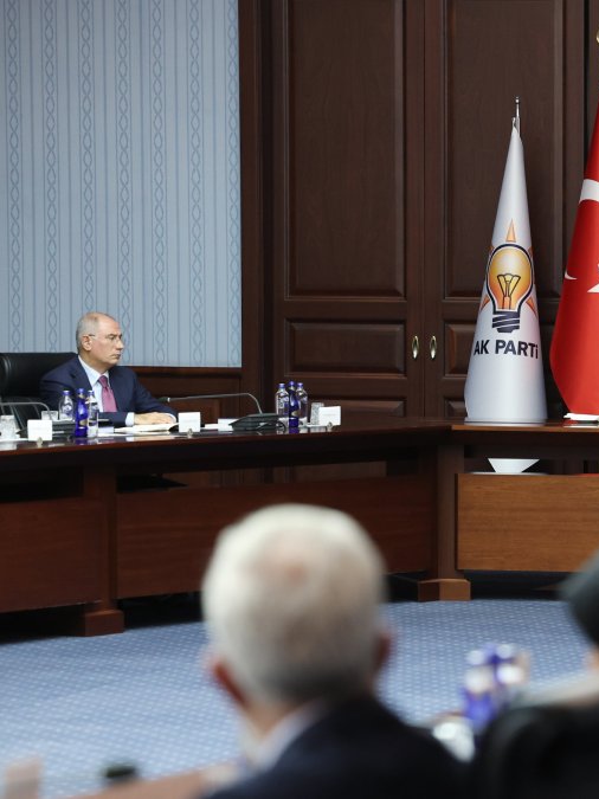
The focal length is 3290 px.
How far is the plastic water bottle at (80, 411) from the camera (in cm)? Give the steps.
Endpoints: (81, 390), (80, 438)
Physical size ≈ 18.3 cm
Size in pixels = √((81 − 80)² + (438 − 390)²) = 48 px
Distance from the camera = focal length × physical size ÷ size in pixels = 3290 × 18.3 ÷ 48 = 1254.3 cm
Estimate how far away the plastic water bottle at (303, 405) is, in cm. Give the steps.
Endpoints: (299, 381), (306, 424)
Physical size ≈ 18.3 cm
Size in pixels = √((306 − 299)² + (424 − 381)²) = 44 px
Distance from the camera = focal length × physical size ÷ size in pixels = 3290 × 18.3 ÷ 44 = 1368.3 cm
